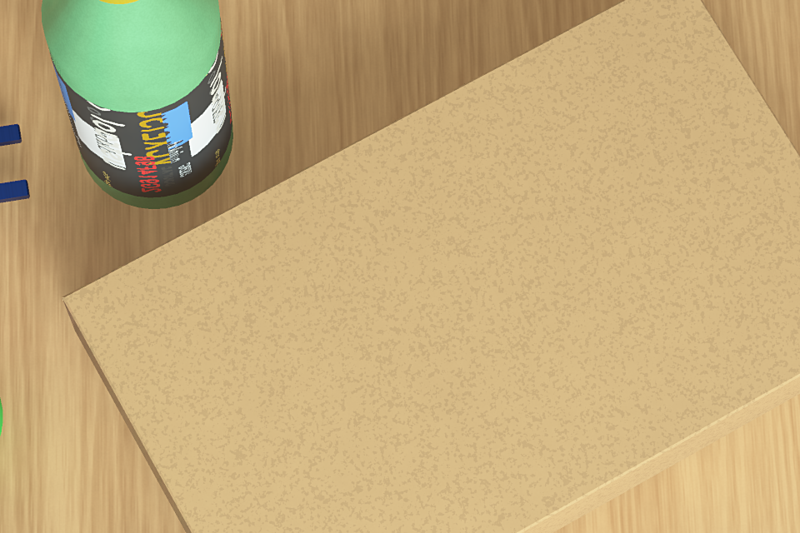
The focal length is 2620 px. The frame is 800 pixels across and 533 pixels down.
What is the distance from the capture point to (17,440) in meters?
0.96

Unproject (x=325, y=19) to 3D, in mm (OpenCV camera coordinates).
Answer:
(-29, -95, 1006)

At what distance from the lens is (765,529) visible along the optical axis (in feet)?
3.14

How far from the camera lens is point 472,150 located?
0.94 metres

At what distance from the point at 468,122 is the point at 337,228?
0.202 ft

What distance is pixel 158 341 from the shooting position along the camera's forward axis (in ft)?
3.01

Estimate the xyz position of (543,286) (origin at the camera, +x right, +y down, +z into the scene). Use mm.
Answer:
(51, 7, 927)

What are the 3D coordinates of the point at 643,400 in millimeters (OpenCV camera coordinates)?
(85, 47, 917)

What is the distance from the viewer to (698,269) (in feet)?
3.05

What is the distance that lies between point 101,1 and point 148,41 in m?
0.02

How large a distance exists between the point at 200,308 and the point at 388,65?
0.14 m

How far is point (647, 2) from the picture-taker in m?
0.96

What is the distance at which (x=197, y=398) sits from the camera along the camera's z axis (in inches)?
35.97

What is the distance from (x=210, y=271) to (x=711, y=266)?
0.18 m

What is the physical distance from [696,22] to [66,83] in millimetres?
234

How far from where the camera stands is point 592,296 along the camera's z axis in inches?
36.49

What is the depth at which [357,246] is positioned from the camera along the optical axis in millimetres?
930

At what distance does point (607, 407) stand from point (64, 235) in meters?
0.22
